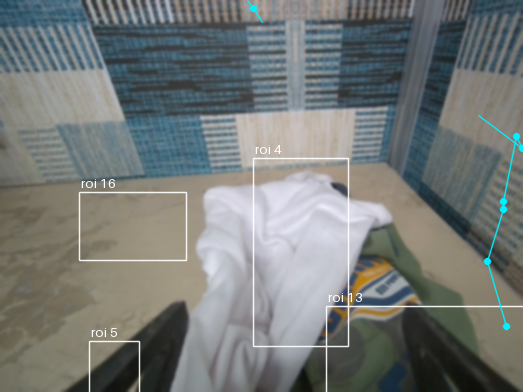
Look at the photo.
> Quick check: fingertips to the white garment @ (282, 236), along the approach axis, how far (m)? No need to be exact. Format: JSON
{"value_m": 0.11}
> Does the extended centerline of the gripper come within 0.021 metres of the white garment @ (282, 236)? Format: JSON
{"value": false}
